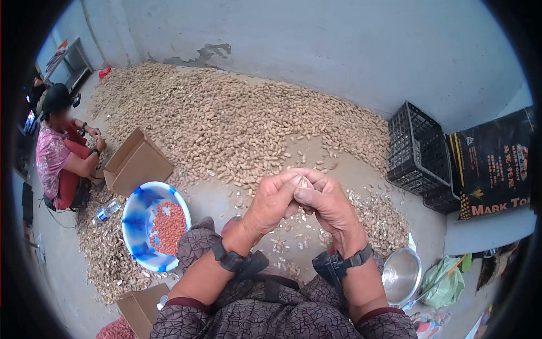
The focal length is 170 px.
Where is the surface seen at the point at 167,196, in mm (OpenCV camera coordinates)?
(-480, 115, 641)

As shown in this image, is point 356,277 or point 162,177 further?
point 162,177

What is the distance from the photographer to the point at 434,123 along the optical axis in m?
0.676

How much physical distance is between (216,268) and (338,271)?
19.4 cm

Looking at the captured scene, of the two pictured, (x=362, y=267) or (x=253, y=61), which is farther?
(x=253, y=61)

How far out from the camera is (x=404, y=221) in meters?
0.698

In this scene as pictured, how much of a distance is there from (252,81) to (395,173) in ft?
3.144

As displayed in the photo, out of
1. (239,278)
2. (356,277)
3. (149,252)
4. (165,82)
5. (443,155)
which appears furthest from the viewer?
(165,82)

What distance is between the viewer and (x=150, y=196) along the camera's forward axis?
0.636 metres

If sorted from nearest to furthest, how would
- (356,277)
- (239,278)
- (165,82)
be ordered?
(356,277) < (239,278) < (165,82)

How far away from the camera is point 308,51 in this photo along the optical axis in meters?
0.726

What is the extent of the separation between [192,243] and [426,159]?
4.062 ft

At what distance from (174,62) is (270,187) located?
139.5 centimetres

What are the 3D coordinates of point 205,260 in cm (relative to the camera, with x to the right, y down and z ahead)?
(-11.4, 14.4, 23.3)

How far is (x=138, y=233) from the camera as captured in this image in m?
0.576

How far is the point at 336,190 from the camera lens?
0.258 m

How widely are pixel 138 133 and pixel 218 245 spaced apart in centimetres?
61.6

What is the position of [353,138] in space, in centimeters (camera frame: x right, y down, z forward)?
(40.7, -17.0, 85.7)

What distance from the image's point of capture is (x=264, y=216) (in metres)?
0.231

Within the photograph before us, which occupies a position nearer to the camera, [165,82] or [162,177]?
[162,177]

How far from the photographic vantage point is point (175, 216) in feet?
2.096

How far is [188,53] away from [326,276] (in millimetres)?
1391

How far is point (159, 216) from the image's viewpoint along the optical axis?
0.637 m
